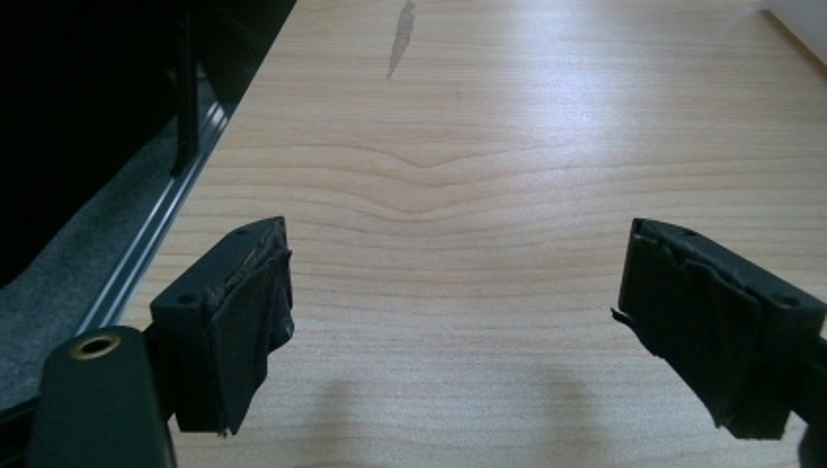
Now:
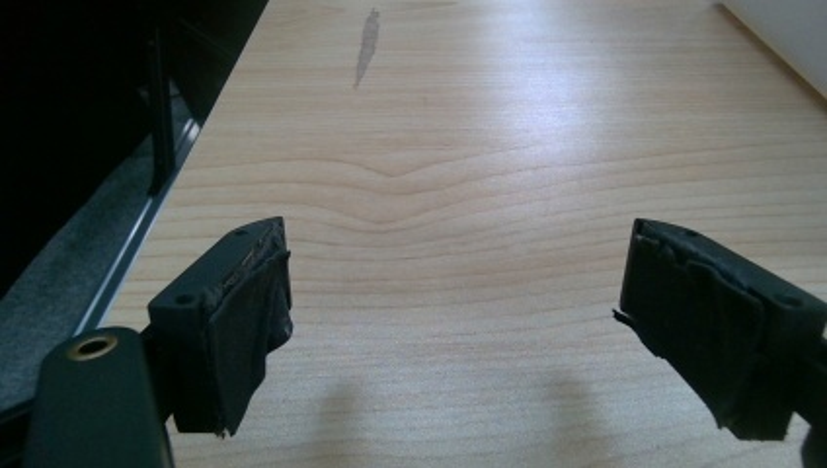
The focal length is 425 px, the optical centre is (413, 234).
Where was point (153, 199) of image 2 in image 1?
[175, 180]
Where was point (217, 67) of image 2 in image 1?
[244, 52]
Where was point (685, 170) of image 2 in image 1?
[722, 178]
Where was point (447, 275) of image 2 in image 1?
[474, 269]
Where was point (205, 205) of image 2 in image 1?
[237, 185]
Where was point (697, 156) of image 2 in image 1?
[734, 165]
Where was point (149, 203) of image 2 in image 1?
[171, 183]
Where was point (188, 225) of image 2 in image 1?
[219, 203]
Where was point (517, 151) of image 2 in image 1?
[550, 149]
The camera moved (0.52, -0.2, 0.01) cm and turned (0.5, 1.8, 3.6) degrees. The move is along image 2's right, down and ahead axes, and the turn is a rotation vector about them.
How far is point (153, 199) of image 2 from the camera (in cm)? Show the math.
Match in image 1: (175, 180)
Lens distortion: small
With the camera's turn undone = (175, 180) rotated by (-0.5, -1.8, -3.6) degrees = (154, 199)
Disparity in x = 154 - 153 = 1 px, too small to triangulate
Depth by eye ~ 120.7 cm
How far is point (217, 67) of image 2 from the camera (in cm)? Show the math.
Match in image 1: (244, 52)
Lens distortion: small
With the camera's turn undone = (244, 52) rotated by (-0.5, -1.8, -3.6) degrees = (218, 65)
Disparity in y = 65 - 67 = -2 px, too small to triangulate
Depth by eye ~ 124.4 cm
